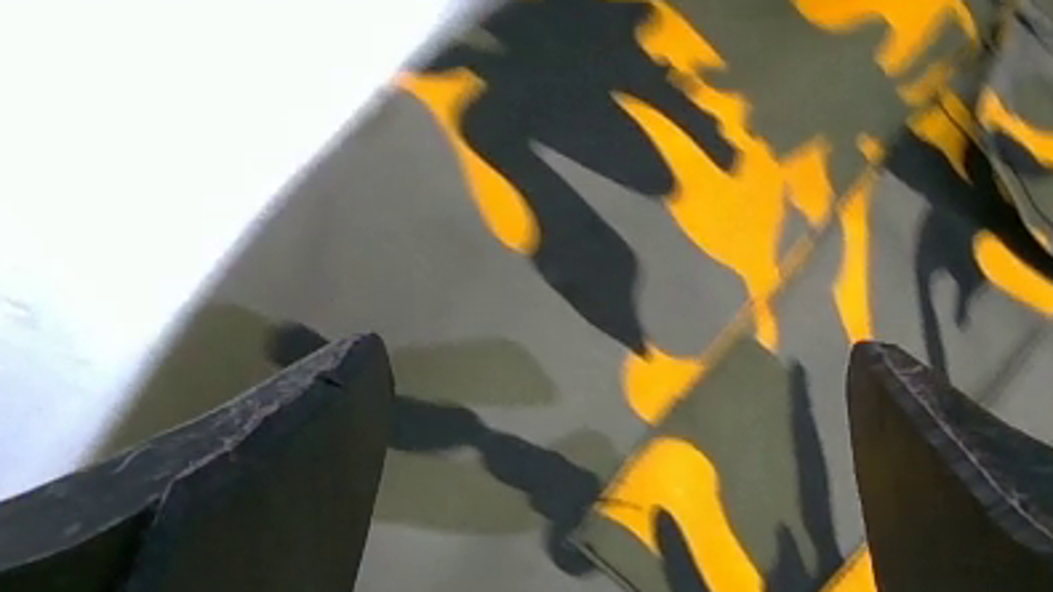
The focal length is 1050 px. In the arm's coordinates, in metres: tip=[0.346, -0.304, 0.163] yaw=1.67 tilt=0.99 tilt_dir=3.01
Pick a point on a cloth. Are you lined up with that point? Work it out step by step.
Cloth: at (726, 132)
Going straight down, the gripper lands at: (470, 344)
Error right in the image ≈ 0.068 m
Error up in the image ≈ 0.059 m
Image right, in the arm's axes = (cos(yaw), sin(yaw)) = (cos(1.67), sin(1.67)) = (-0.099, 0.995)
Image up, in the arm's axes = (-sin(yaw), cos(yaw)) = (-0.995, -0.099)
Move = error right × image right + error up × image up = 0.068 × (-0.099, 0.995) + 0.059 × (-0.995, -0.099) = (-0.065, 0.062) m
New position = tip + move = (0.346, -0.304) + (-0.065, 0.062) = (0.281, -0.242) m
Length of the move = √((-0.065)² + 0.062²) = 0.090 m
Lined up (within 0.02 m)? 0.090 ≥ 0.02, so no
